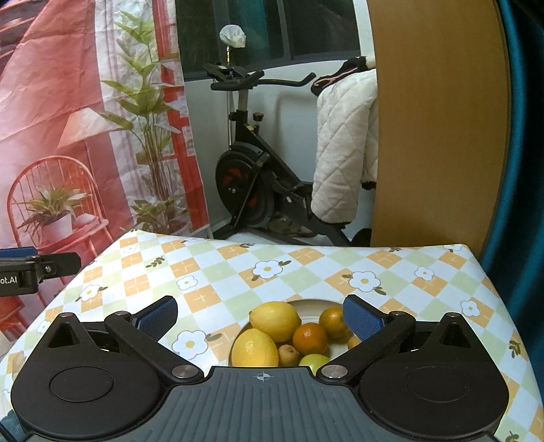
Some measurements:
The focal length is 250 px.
The distance separating the small brownish fruit seen at x=288, y=354 and the orange seen at x=310, y=338 is roughly 3.2 centimetres.
The distance from the camera to the small brownish fruit seen at x=288, y=354 comes out to 27.7 centimetres.
The orange seen at x=310, y=338 is at a depth of 27.9 centimetres.
In camera coordinates, point x=124, y=294 has a depth of 44.1 centimetres.
The checked flower-print tablecloth seen at x=218, y=272 is at a depth of 47.9 centimetres.
Of the pale bowl seen at x=308, y=303 and point x=55, y=162, the lower depth value goes to the pale bowl seen at x=308, y=303.
Compared with point x=468, y=223, point x=239, y=240 is farther from the lens by 107.6 centimetres.
